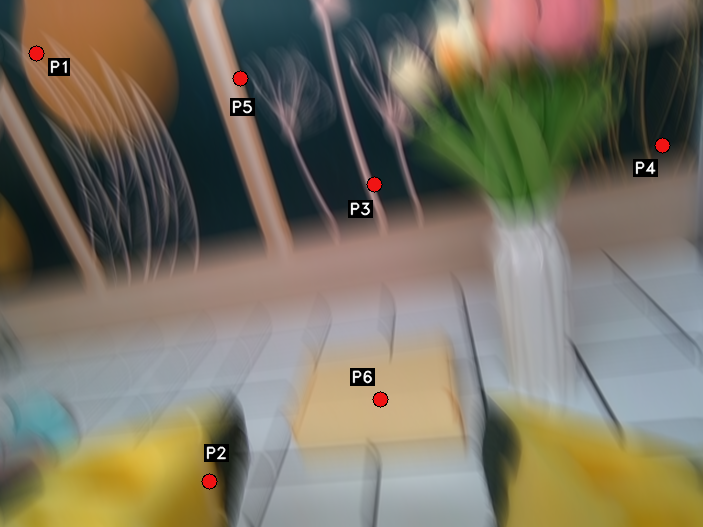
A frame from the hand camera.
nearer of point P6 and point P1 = Point P6.
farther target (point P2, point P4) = Point P4.
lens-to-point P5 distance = 0.59 metres.
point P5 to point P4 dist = 0.56 metres.
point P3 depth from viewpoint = 0.62 metres.
